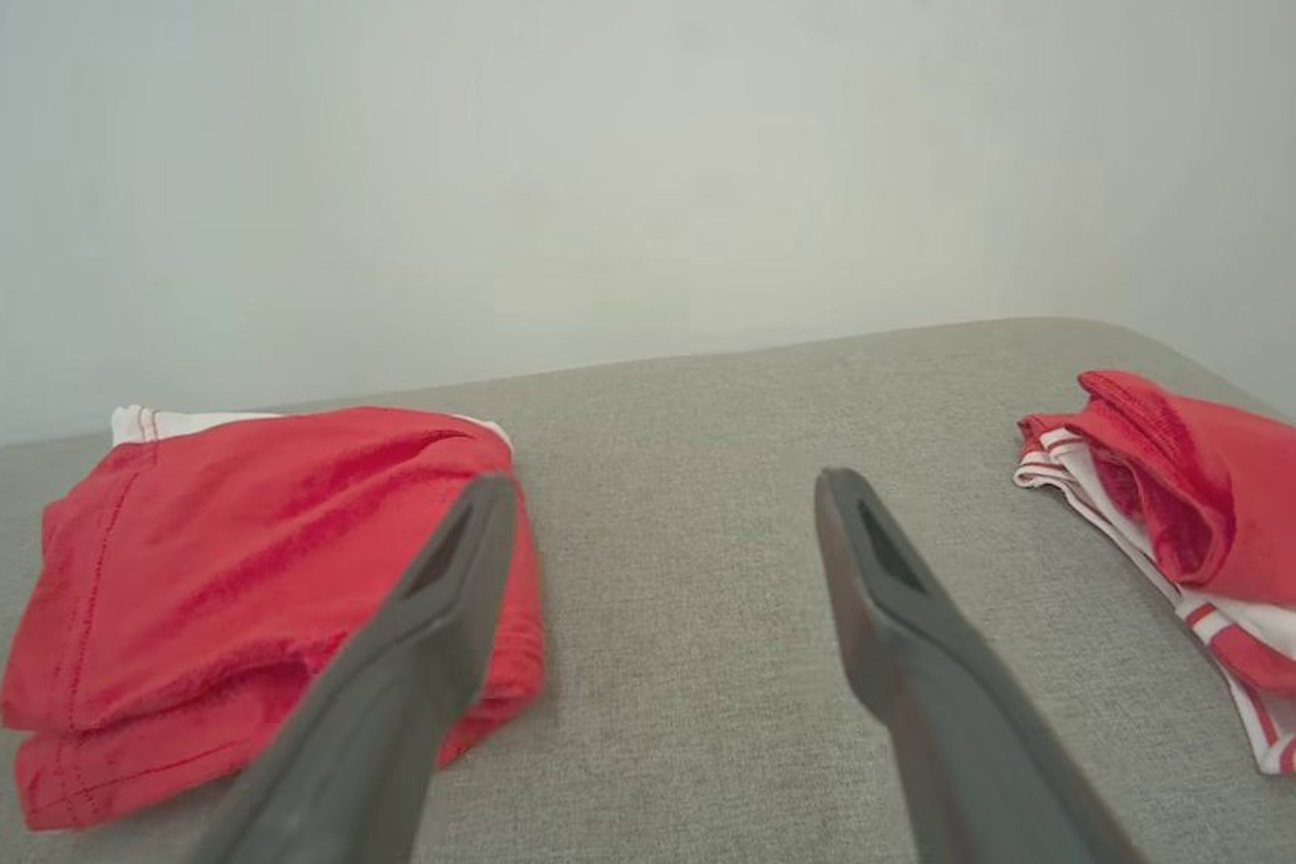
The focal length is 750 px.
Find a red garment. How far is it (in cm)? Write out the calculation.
Pixel: (238, 533)
Edges: (16, 781), (351, 409)
Size in the image = sqrt((351 - 16)^2 + (781 - 409)^2) = 501 px
True size ≈ 16.2 cm
Depth = focal length * true size / size in the image = 750 * 16.2 / 501 = 24.3 cm
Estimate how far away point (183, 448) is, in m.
0.287
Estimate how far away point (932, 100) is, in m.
0.588
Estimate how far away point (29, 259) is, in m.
0.599
